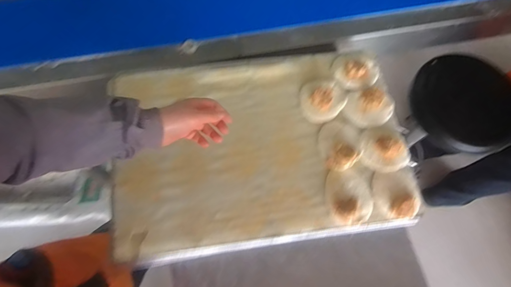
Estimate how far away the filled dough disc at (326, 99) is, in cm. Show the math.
Endpoints: (299, 101), (347, 101)
Physical span ≈ 10.3 cm
Apparent span = 347 - 299 = 48 px
Focal length ≈ 320 px
Depth = focal length · physical span / apparent span = 320 · 10.3 / 48 = 68.7 cm
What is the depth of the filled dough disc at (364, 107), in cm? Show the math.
Endpoints: (341, 110), (394, 110)
Physical span ≈ 11.3 cm
Apparent span = 394 - 341 = 53 px
Depth = focal length · physical span / apparent span = 320 · 11.3 / 53 = 68.2 cm
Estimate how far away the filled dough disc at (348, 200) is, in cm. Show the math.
Endpoints: (349, 168), (349, 225)
Physical span ≈ 11.0 cm
Apparent span = 225 - 168 = 57 px
Depth = focal length · physical span / apparent span = 320 · 11.0 / 57 = 61.8 cm
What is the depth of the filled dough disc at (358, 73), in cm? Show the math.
Endpoints: (330, 70), (380, 70)
Physical span ≈ 11.0 cm
Apparent span = 380 - 330 = 50 px
Depth = focal length · physical span / apparent span = 320 · 11.0 / 50 = 70.4 cm
